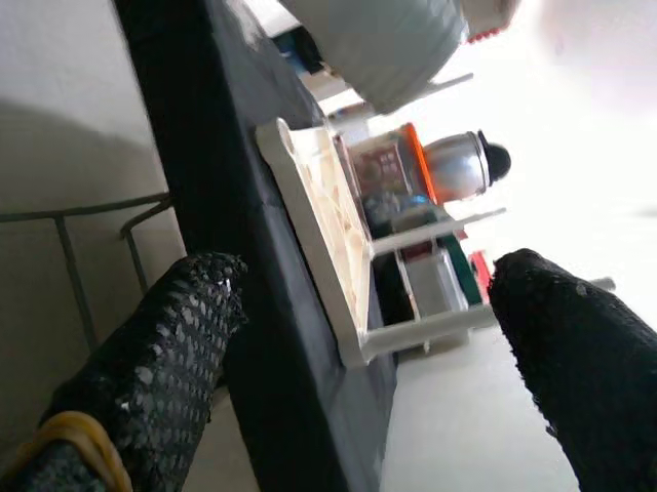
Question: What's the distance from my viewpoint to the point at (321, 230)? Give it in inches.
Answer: 22.8 inches

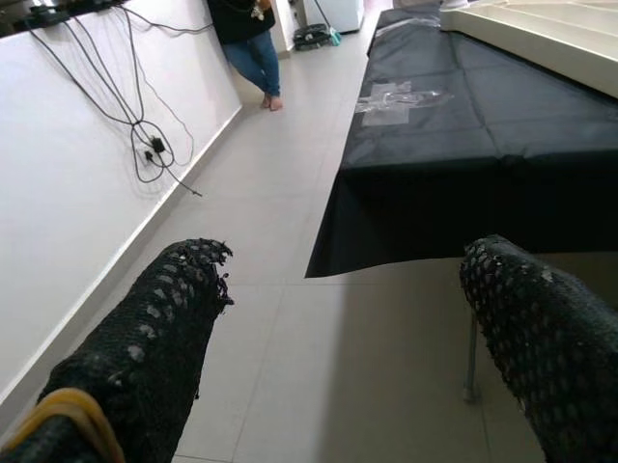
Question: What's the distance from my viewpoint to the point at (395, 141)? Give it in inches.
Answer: 17.1 inches

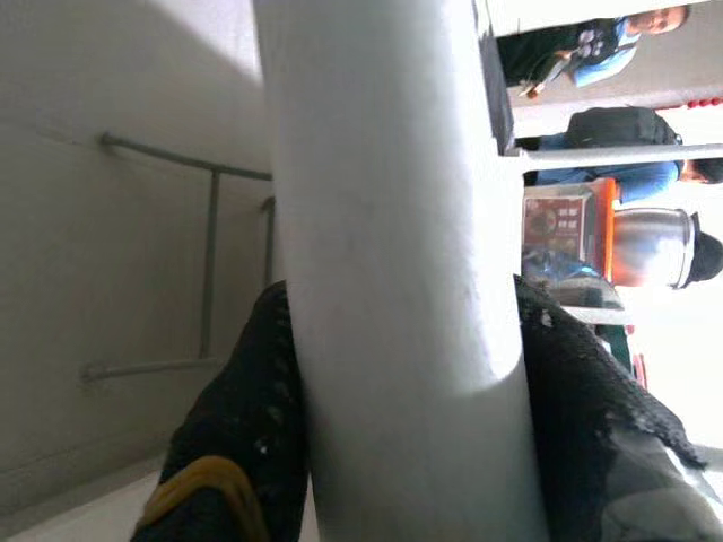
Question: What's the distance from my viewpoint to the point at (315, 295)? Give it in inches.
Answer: 2.5 inches

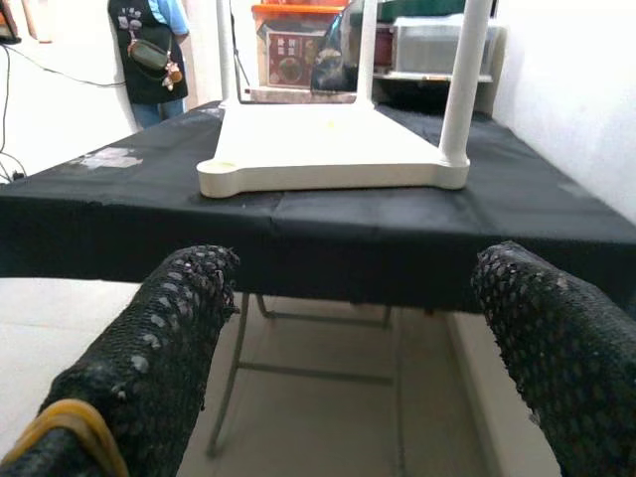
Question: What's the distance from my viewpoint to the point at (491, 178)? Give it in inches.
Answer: 24.6 inches

